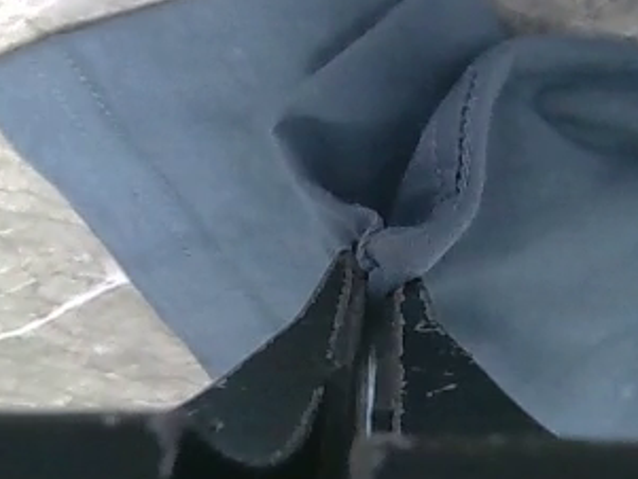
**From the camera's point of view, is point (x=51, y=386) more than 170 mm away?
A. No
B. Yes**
B

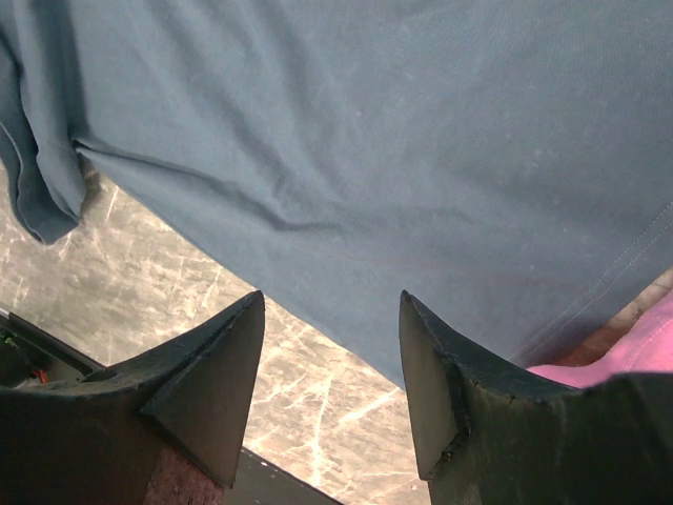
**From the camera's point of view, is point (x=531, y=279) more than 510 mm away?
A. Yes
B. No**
B

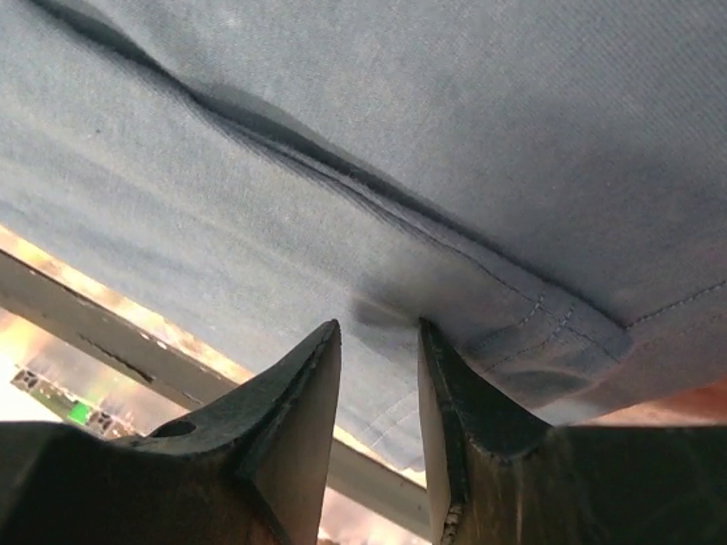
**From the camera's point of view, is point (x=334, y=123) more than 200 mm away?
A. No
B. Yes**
A

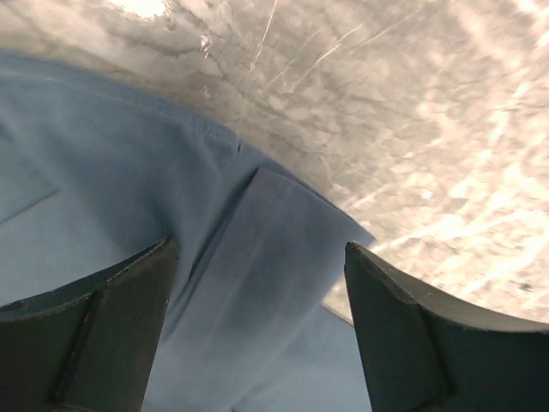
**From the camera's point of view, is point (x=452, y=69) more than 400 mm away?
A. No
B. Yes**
A

